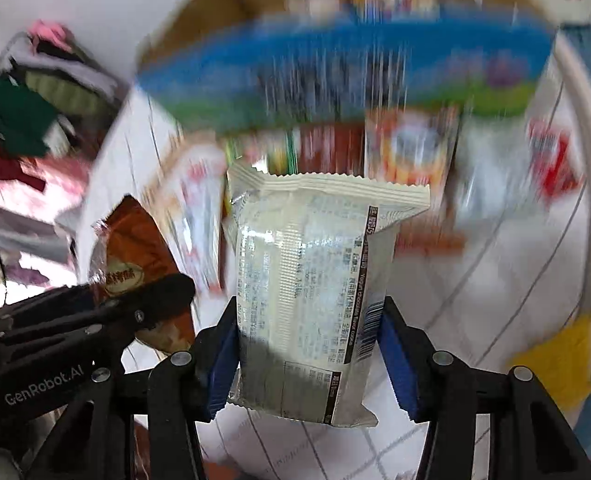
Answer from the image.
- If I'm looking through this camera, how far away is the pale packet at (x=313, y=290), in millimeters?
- 89 millimeters
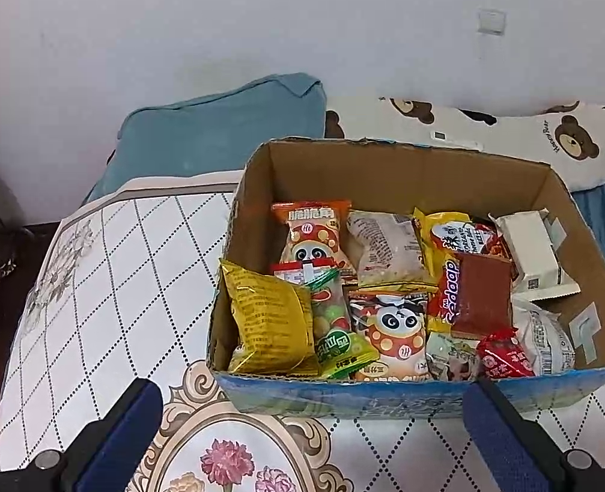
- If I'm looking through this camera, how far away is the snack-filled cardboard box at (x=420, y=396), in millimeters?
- 227 millimeters
